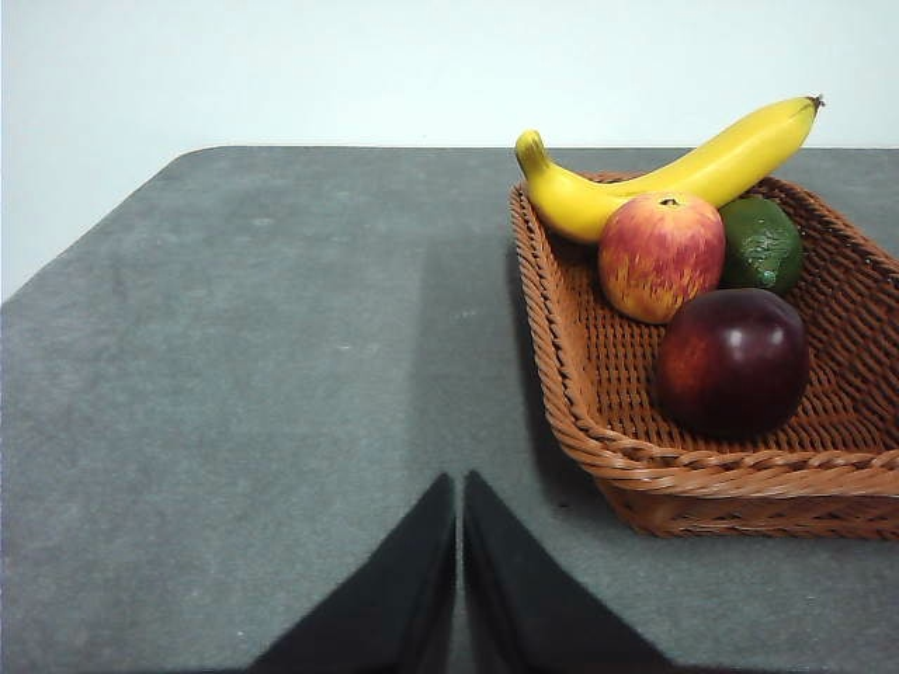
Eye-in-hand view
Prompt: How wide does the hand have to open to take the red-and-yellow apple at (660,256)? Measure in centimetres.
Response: 6.9

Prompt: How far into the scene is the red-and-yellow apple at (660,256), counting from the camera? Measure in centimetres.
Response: 34.0

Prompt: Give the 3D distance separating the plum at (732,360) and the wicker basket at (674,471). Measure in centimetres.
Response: 8.0

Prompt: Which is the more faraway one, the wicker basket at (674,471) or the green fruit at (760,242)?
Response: green fruit

